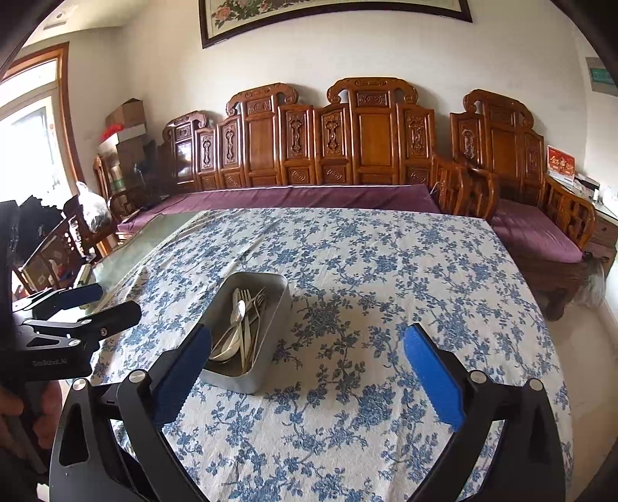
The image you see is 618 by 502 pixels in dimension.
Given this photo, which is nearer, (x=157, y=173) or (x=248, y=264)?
(x=248, y=264)

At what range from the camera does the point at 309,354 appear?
34.0 cm

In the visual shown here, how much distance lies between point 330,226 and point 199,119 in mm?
1496

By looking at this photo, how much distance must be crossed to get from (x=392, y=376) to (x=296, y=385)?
0.135 metres

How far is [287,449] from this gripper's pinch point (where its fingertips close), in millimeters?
215

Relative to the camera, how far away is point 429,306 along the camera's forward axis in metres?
0.384

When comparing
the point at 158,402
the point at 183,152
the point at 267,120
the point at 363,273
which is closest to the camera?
the point at 158,402

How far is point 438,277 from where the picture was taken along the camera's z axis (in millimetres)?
439

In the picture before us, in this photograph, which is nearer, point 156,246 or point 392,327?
point 392,327

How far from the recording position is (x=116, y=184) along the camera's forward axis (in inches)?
57.59

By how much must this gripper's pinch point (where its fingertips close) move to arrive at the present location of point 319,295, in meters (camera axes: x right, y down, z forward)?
(0.021, 0.029, 0.312)

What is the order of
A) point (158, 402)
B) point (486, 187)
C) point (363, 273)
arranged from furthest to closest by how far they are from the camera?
point (486, 187)
point (363, 273)
point (158, 402)

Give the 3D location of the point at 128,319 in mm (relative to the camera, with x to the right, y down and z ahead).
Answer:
(-125, 41, 128)

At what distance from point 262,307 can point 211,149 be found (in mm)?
1514

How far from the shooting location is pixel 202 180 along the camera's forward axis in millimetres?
1595

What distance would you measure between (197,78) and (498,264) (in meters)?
2.056

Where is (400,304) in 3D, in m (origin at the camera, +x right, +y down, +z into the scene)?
(0.165, 0.079, 0.397)

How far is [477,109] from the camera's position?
893mm

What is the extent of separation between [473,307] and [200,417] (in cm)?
48.8

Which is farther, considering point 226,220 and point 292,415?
point 226,220

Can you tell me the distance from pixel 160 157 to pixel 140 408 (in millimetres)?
2211

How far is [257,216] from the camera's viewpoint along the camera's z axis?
786 millimetres

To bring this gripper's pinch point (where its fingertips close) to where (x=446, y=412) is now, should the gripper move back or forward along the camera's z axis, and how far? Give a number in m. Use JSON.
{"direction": "back", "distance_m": 0.065}

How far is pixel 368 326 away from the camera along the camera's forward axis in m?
0.371

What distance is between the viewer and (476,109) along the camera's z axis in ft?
2.917

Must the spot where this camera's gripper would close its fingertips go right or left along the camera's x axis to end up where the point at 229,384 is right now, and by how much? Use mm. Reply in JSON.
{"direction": "left", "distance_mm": 106}

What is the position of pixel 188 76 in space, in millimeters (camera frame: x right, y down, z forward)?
(-919, -1427, 1249)
